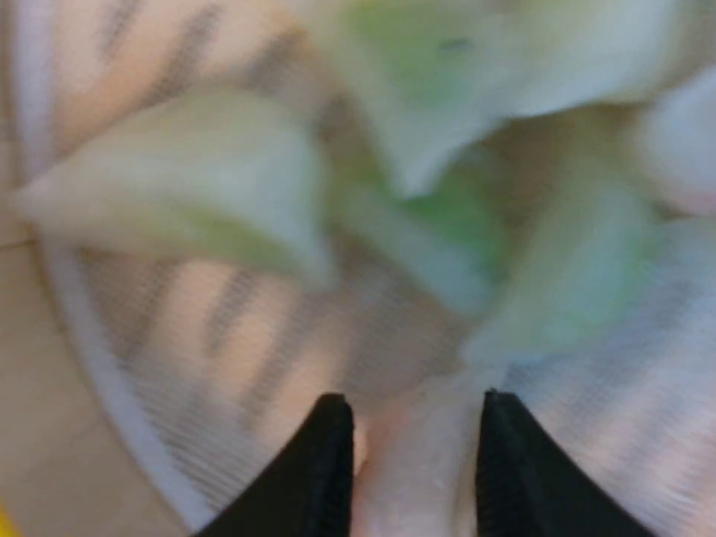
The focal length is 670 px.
[request] Estimate how far from the lens the pinkish-white dumpling located at x=413, y=462 is. Round it. Reply in plain English.
[reply] Roughly 11 centimetres.
[request] Depth ordering question: point x=100, y=250 in front of point x=426, y=63 relative to the camera?
[reply] no
[request] I want to know how far point x=394, y=321 is from the camera. Round it. Reply in plain English.
[reply] 12 centimetres, roughly.
[request] Does the camera see point x=207, y=511 from a shorter distance than point x=664, y=223?
[reply] no
[request] Let me know the depth of point x=715, y=415. Round it. Reply in plain English.
[reply] Estimated at 11 centimetres.
[request] How far from the camera would you say point x=201, y=63 is? Round it. Reply in plain English.
[reply] 11 centimetres from the camera.
